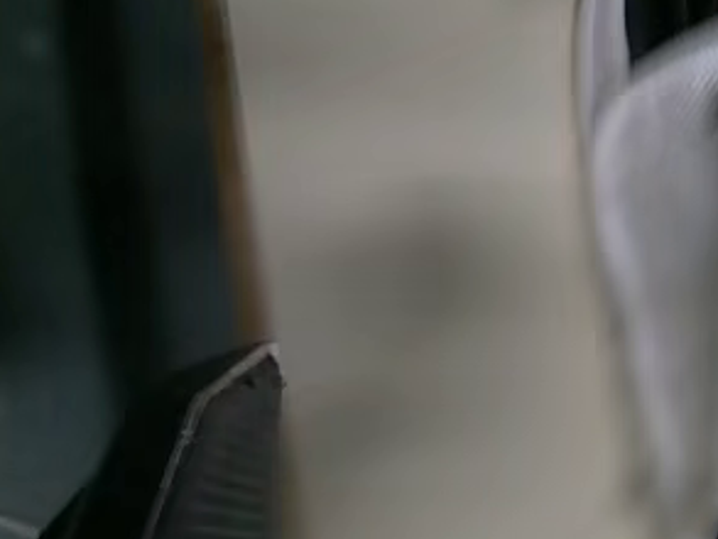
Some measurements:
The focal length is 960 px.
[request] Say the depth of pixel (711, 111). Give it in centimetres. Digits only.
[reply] 20.3
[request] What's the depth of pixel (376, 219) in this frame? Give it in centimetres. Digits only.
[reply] 20.1
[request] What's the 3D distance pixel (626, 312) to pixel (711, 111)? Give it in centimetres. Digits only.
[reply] 5.1
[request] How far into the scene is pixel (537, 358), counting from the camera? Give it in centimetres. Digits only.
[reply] 21.4
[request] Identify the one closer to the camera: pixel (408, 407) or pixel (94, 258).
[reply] pixel (408, 407)
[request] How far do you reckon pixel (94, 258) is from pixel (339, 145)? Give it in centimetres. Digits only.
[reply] 70.6
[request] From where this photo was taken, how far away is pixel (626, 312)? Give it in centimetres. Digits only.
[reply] 22.3
